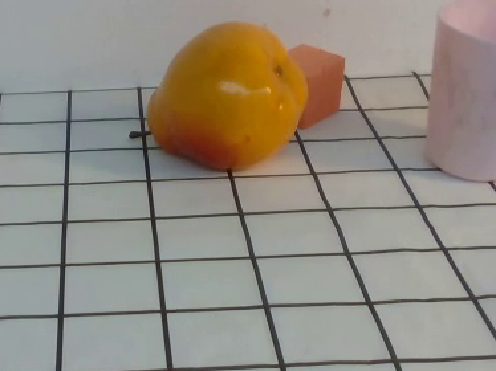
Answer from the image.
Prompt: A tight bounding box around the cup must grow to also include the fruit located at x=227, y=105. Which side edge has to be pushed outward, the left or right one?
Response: Left.

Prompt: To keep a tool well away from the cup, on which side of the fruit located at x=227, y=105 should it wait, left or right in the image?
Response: Left.

